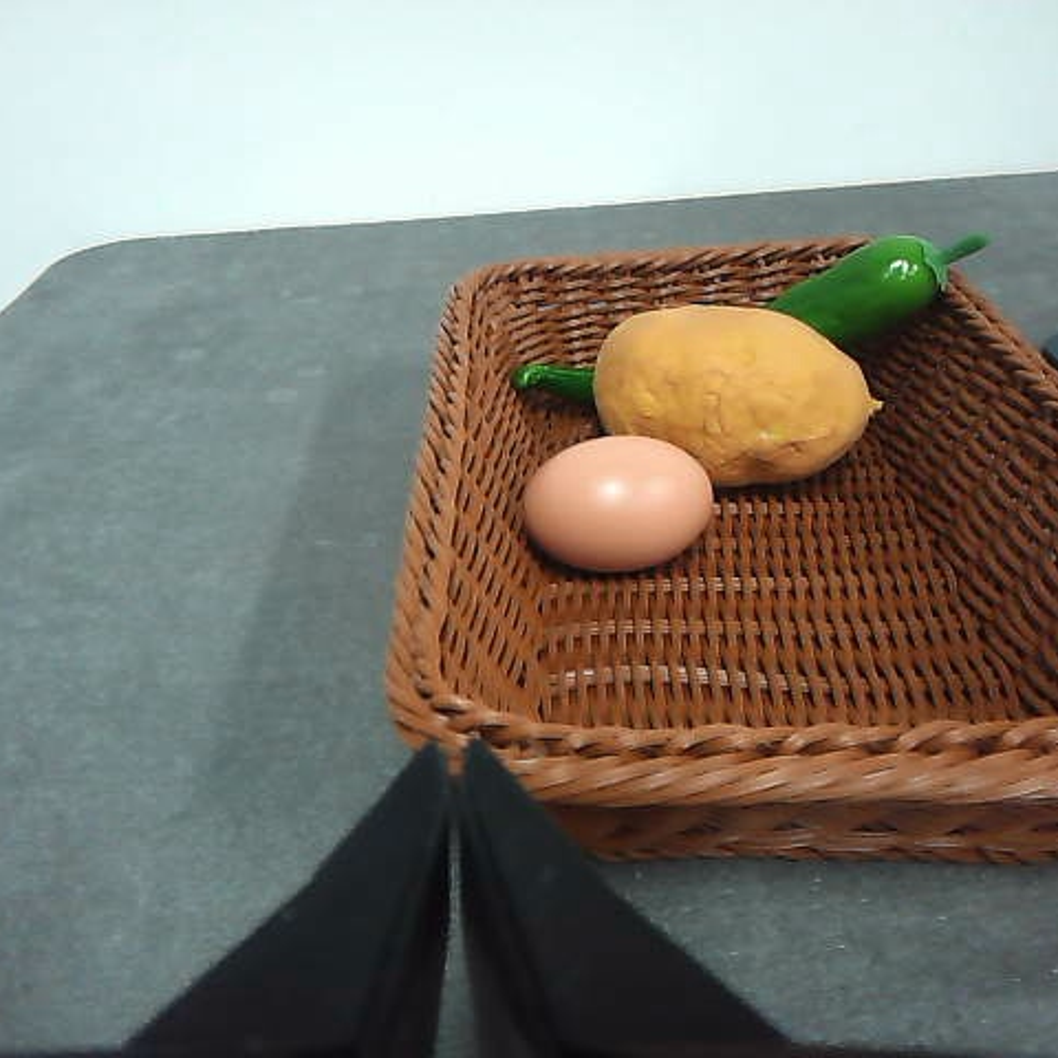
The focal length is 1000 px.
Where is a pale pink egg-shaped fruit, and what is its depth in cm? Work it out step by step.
Position in the image: (620, 499)
Edge pixels: (525, 504), (713, 504)
Size in pixels = 713 - 525 = 188 px
Actual size ≈ 6.0 cm
Depth = focal length · actual size / size in pixels = 1000 · 6.0 / 188 = 31.9 cm
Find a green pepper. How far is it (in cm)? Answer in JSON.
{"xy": [869, 285], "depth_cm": 36.8}
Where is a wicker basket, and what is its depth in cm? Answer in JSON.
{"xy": [483, 664], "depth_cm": 25.5}
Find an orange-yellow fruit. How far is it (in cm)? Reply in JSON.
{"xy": [737, 395], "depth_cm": 32.5}
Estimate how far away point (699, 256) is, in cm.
42.2
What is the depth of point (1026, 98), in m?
0.68
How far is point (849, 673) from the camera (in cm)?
28.4
